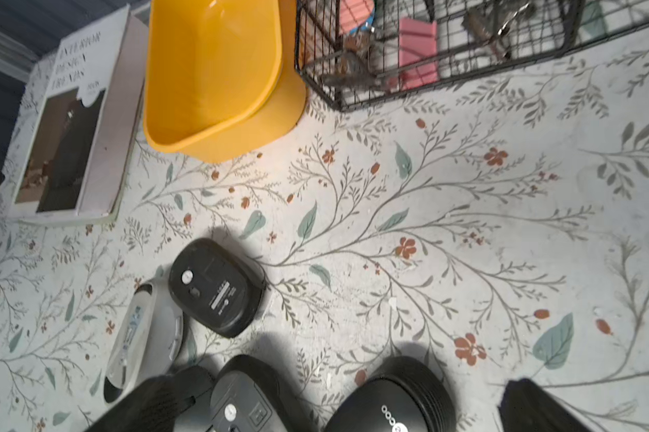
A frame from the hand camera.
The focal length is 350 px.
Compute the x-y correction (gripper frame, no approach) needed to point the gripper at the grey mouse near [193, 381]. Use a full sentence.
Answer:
The sideways and vertical offset from the gripper's axis to the grey mouse near [193, 381] is 12.7 centimeters left and 17.3 centimeters down.
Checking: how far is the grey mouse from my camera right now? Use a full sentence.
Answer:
The grey mouse lies at roughly 29.4 centimeters from the camera.
